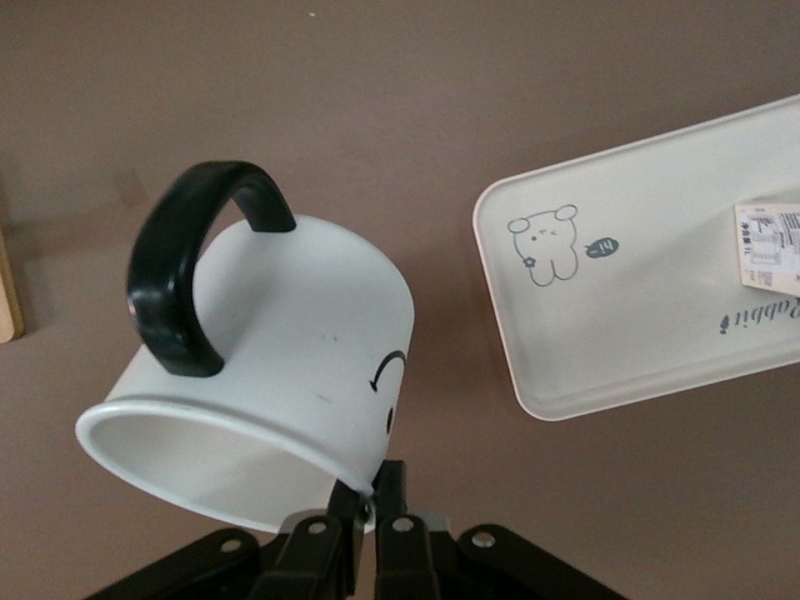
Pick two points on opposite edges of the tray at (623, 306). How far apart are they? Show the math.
Actual size ≈ 21.8 cm
Edge pixels: (632, 144), (692, 387)
Size in the image = sqrt((692 - 632)^2 + (387 - 144)^2) = 250 px
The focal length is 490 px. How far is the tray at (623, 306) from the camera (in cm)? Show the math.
Distance from the camera = focal length * actual size / size in the image = 490 * 21.8 / 250 = 42.7 cm
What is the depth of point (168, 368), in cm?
11.2
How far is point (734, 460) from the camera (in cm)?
44.4
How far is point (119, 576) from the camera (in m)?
0.493
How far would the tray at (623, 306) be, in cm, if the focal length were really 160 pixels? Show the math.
Distance from the camera = focal length * actual size / size in the image = 160 * 21.8 / 250 = 14.0 cm
